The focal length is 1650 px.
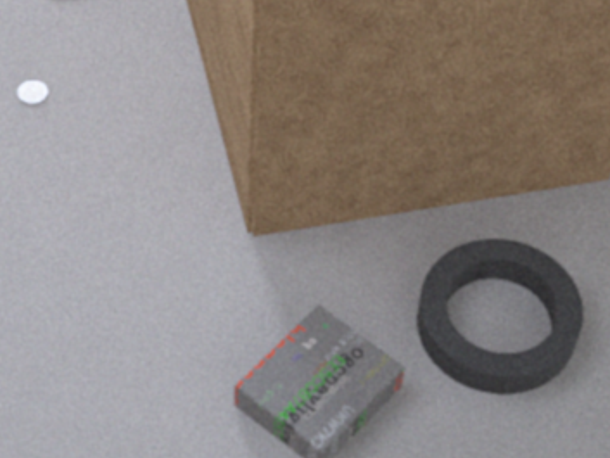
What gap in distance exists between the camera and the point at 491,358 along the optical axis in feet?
3.587

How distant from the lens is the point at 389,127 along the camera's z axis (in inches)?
43.55

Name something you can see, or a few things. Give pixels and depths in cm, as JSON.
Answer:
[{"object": "box", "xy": [318, 388], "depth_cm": 107.2}]

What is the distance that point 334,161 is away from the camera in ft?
3.685

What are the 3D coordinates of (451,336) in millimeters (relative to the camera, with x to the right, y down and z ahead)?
(98, 72, 1102)

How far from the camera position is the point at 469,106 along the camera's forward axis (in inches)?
43.60

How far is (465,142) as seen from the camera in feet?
3.739

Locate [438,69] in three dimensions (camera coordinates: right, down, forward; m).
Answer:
(0.086, -0.103, 1.069)

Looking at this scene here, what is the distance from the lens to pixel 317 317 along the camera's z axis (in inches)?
43.46

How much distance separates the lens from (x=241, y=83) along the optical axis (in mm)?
1088

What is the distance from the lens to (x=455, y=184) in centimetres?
117.7
